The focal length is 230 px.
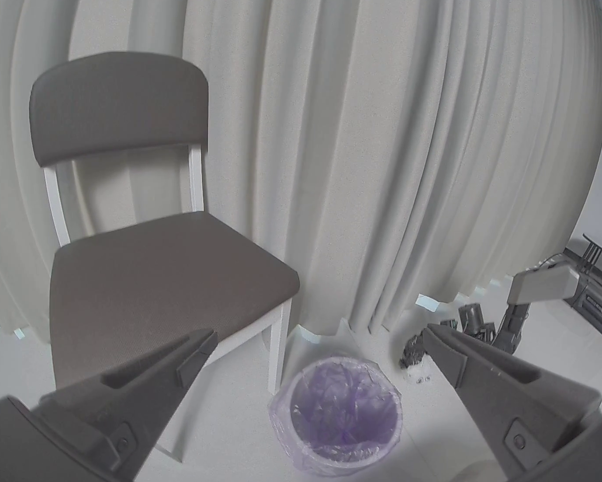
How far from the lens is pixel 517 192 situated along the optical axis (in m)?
0.713

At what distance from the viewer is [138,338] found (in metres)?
0.231

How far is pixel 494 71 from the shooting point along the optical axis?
0.432 m

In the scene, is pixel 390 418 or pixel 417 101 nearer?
pixel 390 418

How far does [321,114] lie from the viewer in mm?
409

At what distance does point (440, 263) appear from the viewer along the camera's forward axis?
2.902 ft

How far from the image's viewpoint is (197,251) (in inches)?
15.69

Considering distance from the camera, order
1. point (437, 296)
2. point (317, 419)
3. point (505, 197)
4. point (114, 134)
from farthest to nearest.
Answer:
1. point (437, 296)
2. point (505, 197)
3. point (317, 419)
4. point (114, 134)

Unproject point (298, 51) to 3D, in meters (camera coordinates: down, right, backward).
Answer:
(-0.342, -0.009, -0.324)

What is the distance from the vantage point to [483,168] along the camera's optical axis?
26.07 inches

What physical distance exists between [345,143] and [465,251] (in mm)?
745

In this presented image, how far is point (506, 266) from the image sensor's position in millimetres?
1081

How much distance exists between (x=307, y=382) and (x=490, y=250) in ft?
3.341

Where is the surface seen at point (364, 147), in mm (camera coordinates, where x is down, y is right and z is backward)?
(-215, 147, -482)

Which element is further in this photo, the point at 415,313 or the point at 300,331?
the point at 415,313

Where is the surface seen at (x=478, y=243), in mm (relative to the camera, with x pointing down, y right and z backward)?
(24, 747, -791)

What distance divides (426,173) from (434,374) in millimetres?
702

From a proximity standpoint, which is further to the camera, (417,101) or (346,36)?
(417,101)

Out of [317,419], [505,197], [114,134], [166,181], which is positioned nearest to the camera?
[114,134]

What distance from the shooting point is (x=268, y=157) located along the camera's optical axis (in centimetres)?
48.1

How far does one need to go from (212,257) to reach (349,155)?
1.239ft

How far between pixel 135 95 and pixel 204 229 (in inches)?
12.72

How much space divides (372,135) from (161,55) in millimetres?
510
